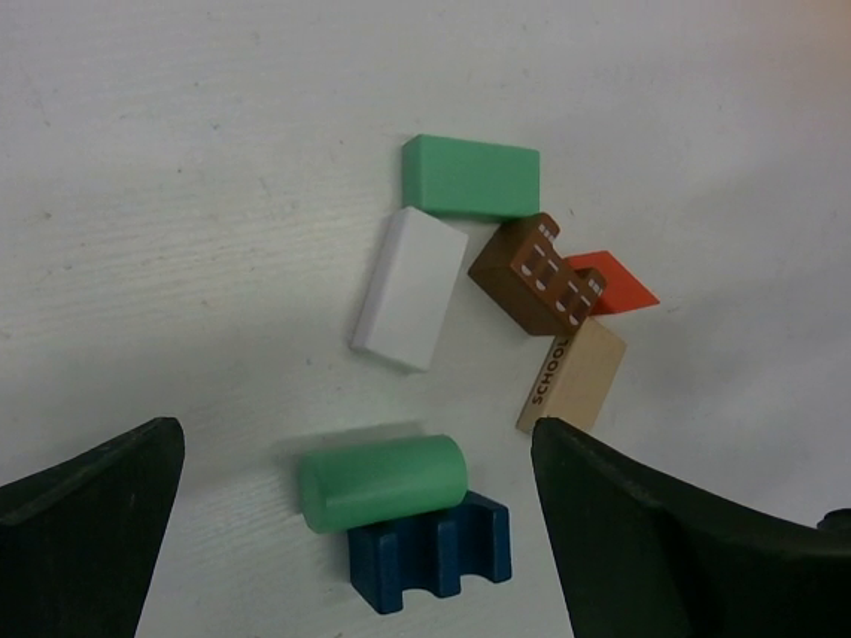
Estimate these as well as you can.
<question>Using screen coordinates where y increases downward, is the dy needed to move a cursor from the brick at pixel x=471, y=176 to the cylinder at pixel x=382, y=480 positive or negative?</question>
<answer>positive</answer>
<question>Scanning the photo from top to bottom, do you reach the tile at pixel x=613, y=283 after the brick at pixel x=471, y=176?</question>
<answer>yes</answer>
